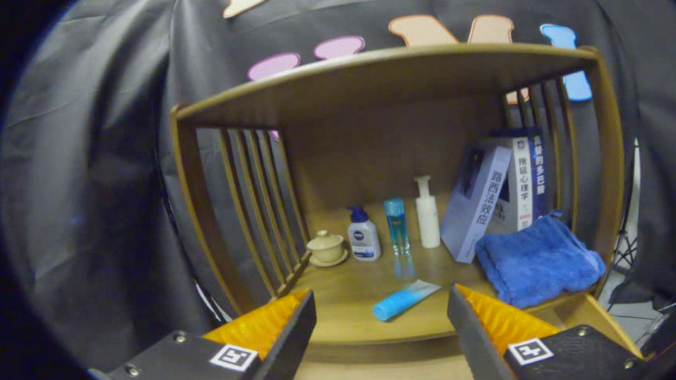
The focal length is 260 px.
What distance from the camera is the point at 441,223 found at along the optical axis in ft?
1.87

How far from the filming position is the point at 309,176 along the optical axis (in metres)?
0.62

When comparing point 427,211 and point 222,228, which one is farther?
point 222,228

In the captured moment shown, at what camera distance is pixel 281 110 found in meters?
0.39

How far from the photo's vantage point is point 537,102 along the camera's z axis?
0.34 m

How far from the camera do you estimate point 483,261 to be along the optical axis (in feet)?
1.17

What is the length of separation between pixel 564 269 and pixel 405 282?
274mm

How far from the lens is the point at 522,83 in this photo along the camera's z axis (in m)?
0.35

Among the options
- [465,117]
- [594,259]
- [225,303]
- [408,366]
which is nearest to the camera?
[594,259]

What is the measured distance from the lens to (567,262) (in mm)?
235

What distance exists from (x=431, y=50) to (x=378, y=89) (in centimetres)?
15.2

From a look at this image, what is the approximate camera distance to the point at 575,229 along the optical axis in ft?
0.92

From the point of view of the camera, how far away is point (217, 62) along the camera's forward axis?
2.004 ft

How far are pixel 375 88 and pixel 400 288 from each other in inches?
14.83

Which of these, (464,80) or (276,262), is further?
(276,262)

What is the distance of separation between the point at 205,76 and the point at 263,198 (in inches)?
19.02

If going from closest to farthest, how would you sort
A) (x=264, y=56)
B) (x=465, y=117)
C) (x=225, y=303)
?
(x=465, y=117), (x=264, y=56), (x=225, y=303)

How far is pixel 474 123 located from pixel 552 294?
45.0 centimetres

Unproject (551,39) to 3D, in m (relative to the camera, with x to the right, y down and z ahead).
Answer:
(0.614, -0.550, 0.438)

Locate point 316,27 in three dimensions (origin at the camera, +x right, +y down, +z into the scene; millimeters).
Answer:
(-79, -489, 555)

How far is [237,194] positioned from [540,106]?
0.55 m

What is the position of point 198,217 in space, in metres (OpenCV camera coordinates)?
(-0.176, 0.038, 0.287)

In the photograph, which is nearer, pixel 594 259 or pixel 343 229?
pixel 594 259
